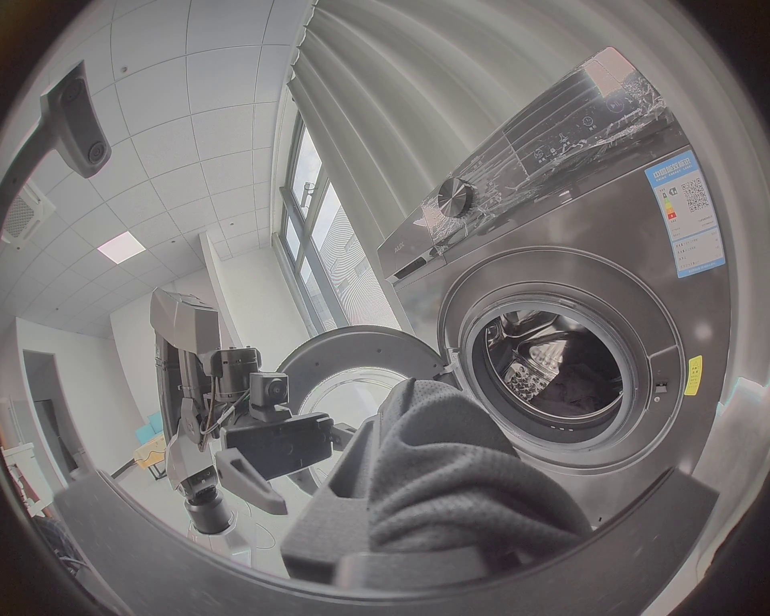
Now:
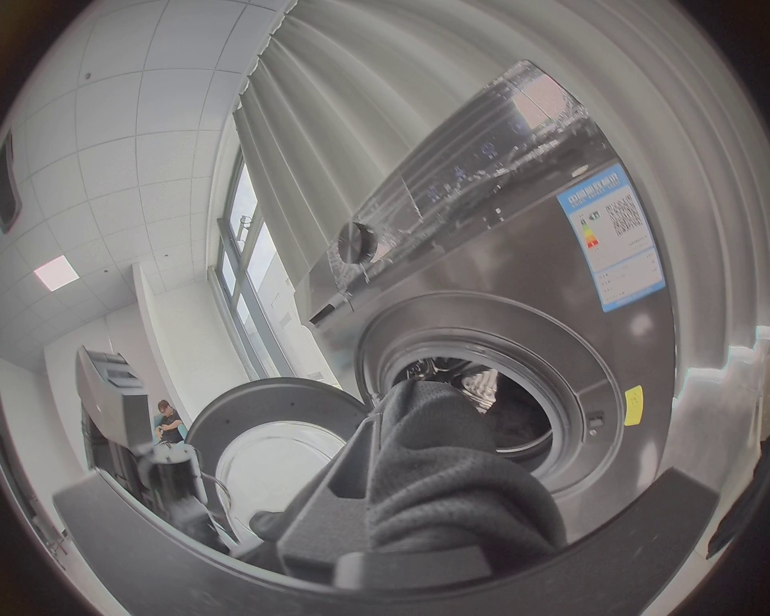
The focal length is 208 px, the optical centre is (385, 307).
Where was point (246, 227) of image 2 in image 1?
[309, 194]
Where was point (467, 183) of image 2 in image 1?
[571, 149]
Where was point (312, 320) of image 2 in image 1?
[397, 274]
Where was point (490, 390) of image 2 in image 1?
[555, 362]
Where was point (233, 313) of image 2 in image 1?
[297, 276]
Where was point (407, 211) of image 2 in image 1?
[513, 170]
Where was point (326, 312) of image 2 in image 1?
[416, 265]
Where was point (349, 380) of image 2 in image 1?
[430, 333]
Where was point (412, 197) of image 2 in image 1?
[519, 157]
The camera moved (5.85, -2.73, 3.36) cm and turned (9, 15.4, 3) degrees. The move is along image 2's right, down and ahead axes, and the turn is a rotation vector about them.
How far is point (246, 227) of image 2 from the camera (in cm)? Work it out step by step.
In image 1: (309, 194)
Lens distortion: too large to triangulate
Estimated depth ≈ 193.8 cm
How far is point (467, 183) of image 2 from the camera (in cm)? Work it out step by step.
In image 1: (571, 149)
Lens distortion: too large to triangulate
Estimated depth ≈ 16.6 cm
